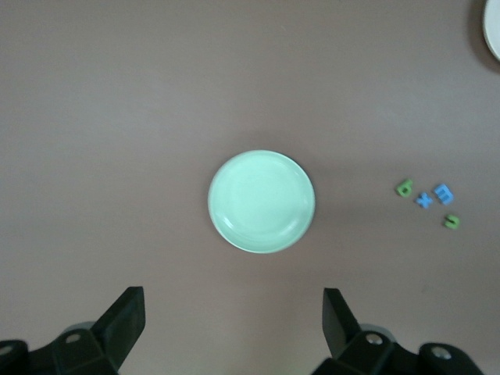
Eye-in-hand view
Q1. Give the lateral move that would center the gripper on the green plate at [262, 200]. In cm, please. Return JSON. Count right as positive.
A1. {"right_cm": 2.8}

